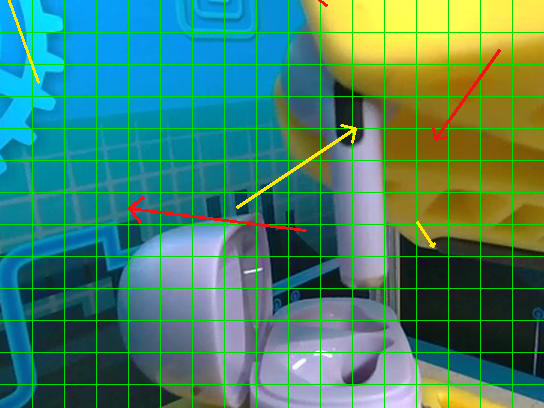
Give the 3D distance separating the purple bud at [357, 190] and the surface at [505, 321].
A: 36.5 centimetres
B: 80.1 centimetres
B
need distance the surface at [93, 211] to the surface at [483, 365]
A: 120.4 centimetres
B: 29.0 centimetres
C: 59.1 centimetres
C
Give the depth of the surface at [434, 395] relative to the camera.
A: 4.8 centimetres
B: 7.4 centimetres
B
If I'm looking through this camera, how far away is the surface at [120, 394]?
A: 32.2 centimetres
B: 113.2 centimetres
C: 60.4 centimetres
C
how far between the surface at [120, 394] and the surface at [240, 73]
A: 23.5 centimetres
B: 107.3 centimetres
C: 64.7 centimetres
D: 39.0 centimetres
D
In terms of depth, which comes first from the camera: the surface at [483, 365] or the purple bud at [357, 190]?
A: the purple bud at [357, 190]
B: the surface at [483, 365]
A
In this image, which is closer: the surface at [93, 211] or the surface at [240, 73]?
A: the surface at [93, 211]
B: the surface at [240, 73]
A
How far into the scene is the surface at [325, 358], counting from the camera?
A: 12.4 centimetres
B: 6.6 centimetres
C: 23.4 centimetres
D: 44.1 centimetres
B
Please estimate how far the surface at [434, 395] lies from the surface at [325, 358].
2.0 centimetres
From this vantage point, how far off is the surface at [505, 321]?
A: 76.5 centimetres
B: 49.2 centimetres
A
